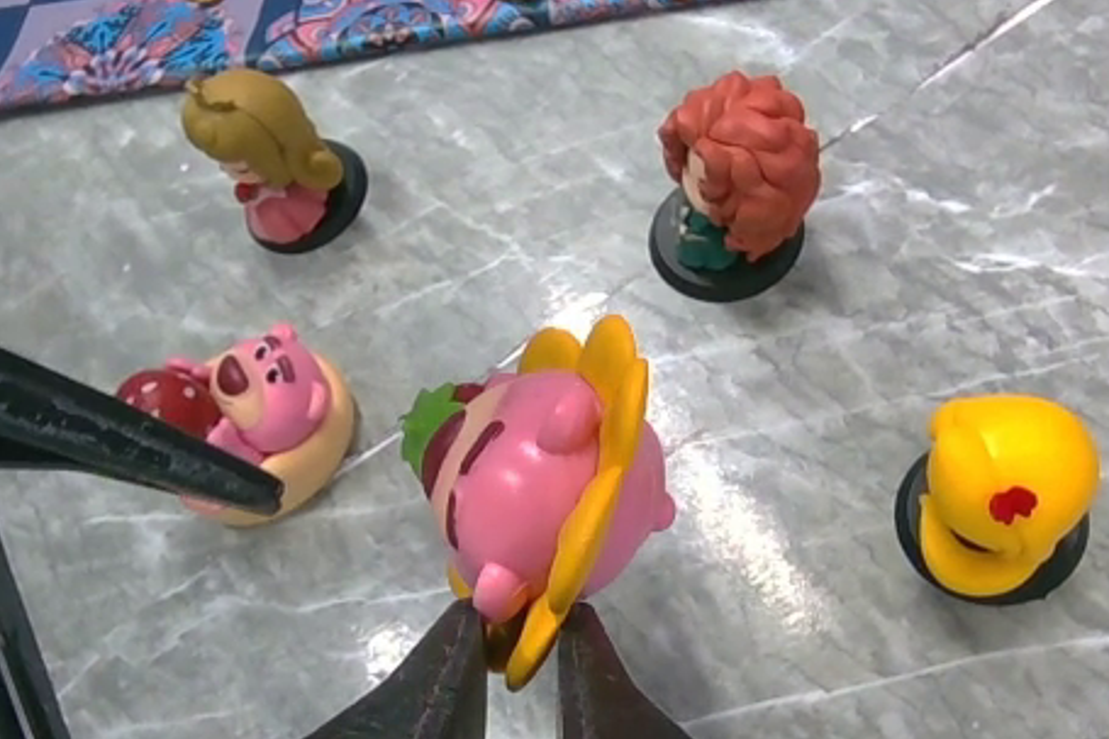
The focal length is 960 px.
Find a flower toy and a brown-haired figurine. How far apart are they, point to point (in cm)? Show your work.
Flower toy: pixel (539, 462), depth ≈ 13.2 cm
Brown-haired figurine: pixel (301, 186), depth ≈ 31.7 cm
Gap across the image ≈ 12.9 cm
Depth gap = 31.7 − 13.2 = 18.5 cm
Straight-line distance = √(gap across the image² + depth gap²) = √(12.9² + 18.5²) = 22.6 cm
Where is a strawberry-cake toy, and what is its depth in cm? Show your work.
Position in the image: (269, 401)
Edge pixels: (214, 360), (303, 503)
Apparent size = √((303 − 214)² + (503 − 360)²) = 168 px
True size ≈ 5.0 cm
Depth = focal length × true size / apparent size = 960 × 5.0 / 168 = 28.6 cm
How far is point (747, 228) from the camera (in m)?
0.256
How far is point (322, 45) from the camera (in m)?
0.354
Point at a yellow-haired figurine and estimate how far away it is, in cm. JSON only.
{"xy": [993, 503], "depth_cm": 19.6}
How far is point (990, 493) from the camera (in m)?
0.196
